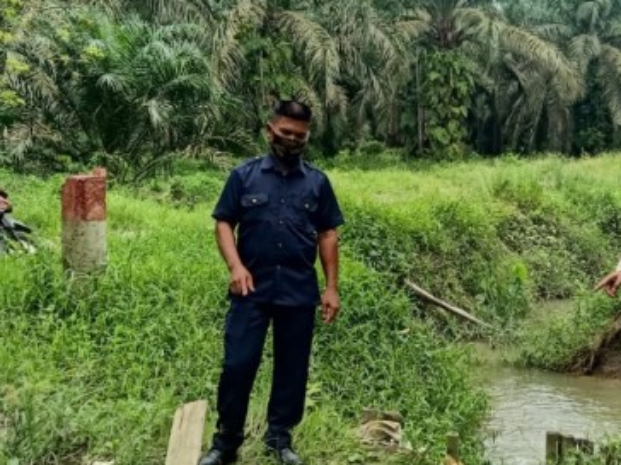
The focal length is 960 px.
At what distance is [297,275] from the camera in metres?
4.54

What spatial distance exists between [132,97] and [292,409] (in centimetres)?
1063

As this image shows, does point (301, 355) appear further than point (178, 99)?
No

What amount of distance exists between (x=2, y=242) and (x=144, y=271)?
74.0 inches

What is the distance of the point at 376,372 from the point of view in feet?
21.4

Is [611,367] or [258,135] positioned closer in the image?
[611,367]

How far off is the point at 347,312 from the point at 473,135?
1035 inches

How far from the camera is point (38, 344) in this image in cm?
576

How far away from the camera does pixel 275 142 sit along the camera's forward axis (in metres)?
4.52

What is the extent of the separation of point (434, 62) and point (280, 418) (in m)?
22.6

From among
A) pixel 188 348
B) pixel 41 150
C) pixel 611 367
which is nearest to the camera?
pixel 188 348

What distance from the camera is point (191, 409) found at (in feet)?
14.1

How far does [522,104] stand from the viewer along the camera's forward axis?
99.7ft

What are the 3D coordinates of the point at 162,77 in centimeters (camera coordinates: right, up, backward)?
(-217, 231, -1464)

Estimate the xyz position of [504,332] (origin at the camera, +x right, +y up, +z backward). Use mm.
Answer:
(2081, -1082, -10153)

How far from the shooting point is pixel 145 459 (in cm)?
449

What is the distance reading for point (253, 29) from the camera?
19.5m

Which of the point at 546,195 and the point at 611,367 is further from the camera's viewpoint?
the point at 546,195

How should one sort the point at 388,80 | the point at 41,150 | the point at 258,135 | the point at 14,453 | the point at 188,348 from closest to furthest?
the point at 14,453 < the point at 188,348 < the point at 41,150 < the point at 258,135 < the point at 388,80

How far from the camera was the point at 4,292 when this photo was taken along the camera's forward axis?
6.36 m

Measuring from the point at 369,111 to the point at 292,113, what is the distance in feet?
71.0

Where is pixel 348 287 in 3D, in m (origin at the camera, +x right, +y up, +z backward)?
(0.29, -0.41, -7.27)

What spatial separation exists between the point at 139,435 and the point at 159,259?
3077 millimetres
